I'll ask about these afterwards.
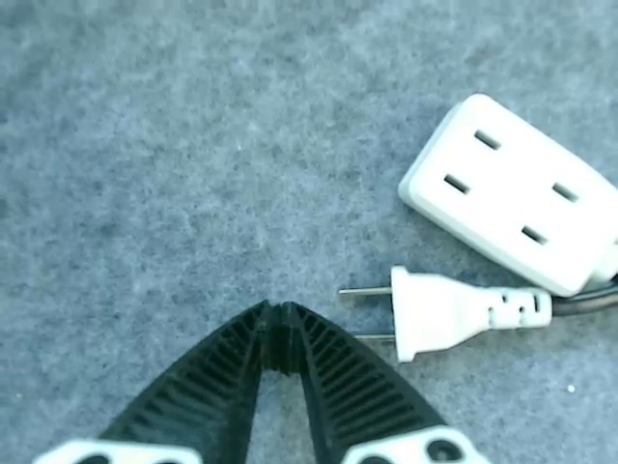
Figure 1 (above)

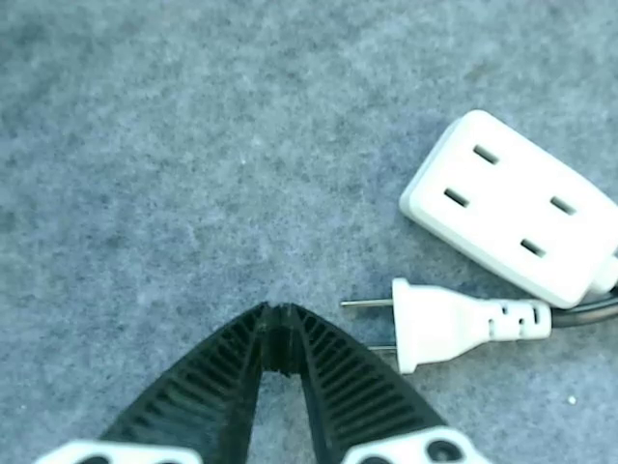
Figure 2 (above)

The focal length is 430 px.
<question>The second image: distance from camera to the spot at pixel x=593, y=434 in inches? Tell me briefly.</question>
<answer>Depth: 4.7in.</answer>
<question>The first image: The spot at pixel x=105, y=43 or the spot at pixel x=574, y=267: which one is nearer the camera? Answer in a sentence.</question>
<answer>It looks like the spot at pixel x=574, y=267 is nearer.</answer>
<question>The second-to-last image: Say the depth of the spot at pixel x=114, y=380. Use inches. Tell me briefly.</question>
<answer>Looks like 4.9in.</answer>
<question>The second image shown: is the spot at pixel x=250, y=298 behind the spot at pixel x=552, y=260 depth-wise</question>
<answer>Yes.</answer>
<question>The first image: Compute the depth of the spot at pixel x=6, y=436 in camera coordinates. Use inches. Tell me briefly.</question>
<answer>Depth: 5.0in.</answer>
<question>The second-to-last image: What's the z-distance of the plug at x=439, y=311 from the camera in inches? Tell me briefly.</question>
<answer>Looks like 4.2in.</answer>
